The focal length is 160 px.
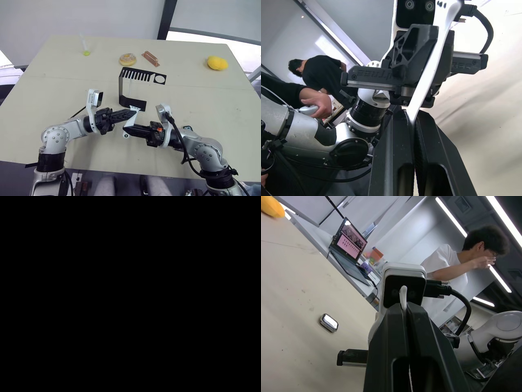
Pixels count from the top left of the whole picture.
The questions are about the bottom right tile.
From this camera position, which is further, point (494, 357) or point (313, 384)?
point (494, 357)

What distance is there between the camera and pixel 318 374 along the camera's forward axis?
218mm

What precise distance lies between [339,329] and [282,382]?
0.608 feet

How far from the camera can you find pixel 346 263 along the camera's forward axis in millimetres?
1151

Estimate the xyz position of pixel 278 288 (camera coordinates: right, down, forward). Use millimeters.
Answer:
(-205, -8, 288)

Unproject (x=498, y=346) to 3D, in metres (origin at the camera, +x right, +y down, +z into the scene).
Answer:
(0.192, 0.096, 0.277)

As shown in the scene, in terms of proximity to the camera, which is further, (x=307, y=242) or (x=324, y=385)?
(x=307, y=242)

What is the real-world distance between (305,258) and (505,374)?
57.4 cm

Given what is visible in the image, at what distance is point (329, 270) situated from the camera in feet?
2.06

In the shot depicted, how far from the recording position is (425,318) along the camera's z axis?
0.236 feet

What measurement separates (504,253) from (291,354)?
1100mm

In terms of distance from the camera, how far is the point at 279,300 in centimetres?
26.5

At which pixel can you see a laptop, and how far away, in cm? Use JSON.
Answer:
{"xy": [349, 237], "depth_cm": 116.9}

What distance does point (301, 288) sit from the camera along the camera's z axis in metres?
0.35

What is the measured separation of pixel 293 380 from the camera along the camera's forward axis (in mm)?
184

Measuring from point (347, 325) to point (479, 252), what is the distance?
2.909 ft

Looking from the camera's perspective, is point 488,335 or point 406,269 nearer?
point 406,269

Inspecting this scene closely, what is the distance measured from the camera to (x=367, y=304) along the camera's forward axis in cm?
76.1

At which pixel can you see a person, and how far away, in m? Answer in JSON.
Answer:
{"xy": [452, 273], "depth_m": 0.909}
